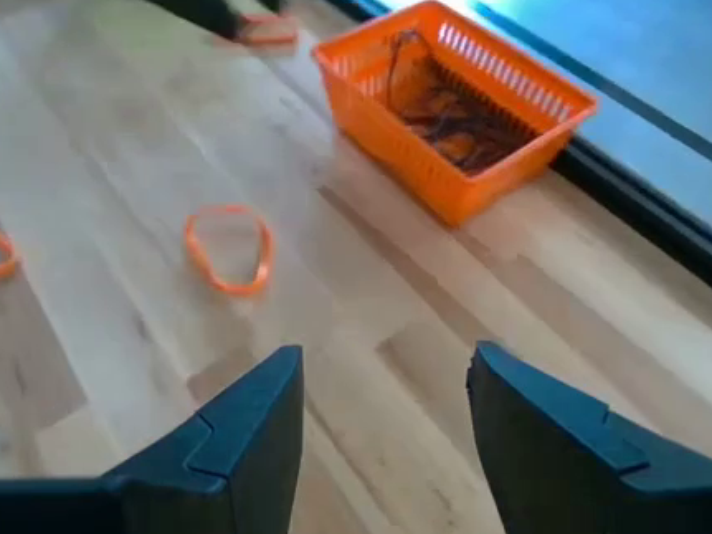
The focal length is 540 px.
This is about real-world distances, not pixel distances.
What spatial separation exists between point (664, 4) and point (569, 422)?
256.2 cm

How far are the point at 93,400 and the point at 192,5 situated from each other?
0.194 metres

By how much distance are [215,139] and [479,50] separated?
195mm

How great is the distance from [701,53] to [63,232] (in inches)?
88.34

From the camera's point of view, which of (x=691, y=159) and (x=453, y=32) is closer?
(x=453, y=32)

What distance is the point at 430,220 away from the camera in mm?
342

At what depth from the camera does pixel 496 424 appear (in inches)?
3.51

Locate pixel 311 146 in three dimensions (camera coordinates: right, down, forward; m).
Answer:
(-0.032, -0.085, 0.378)

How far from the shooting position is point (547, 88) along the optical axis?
1.132 feet

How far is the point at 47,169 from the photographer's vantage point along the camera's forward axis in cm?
36.2

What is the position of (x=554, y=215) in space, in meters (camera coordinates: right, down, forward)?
(0.126, -0.033, 0.346)

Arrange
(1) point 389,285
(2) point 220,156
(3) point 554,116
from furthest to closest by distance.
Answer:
(2) point 220,156
(3) point 554,116
(1) point 389,285

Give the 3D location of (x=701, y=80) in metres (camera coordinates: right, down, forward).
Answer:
(1.165, -0.631, 1.835)

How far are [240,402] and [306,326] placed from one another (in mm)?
223

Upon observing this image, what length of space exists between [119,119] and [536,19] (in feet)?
6.668

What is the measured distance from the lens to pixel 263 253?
32.2 centimetres

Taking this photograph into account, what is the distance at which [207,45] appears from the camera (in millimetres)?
447

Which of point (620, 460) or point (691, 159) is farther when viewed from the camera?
point (691, 159)

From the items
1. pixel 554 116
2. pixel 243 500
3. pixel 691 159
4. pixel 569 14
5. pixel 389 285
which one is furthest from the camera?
pixel 569 14

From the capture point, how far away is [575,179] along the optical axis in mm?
359

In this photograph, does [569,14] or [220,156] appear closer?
[220,156]

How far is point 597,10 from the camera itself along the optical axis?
207.9 cm

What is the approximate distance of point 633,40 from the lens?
6.448ft
